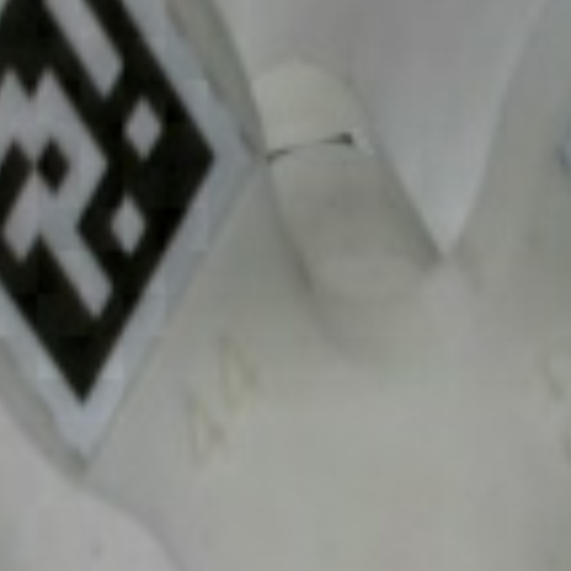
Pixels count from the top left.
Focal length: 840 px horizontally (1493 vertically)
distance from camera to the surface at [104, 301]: 0.08 meters.
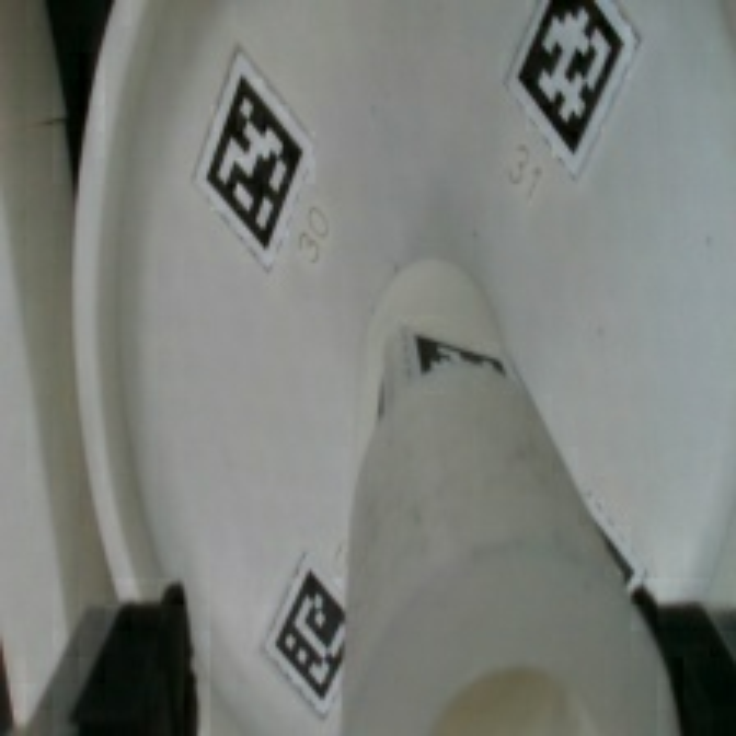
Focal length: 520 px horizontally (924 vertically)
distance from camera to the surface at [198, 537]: 0.17 meters.
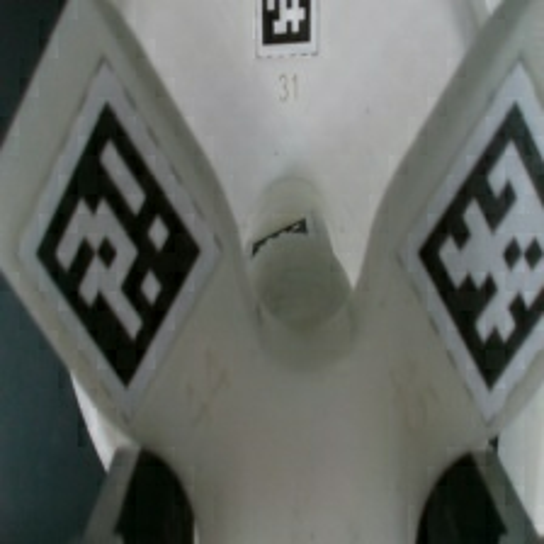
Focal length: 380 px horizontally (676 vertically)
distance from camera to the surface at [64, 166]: 0.05 meters.
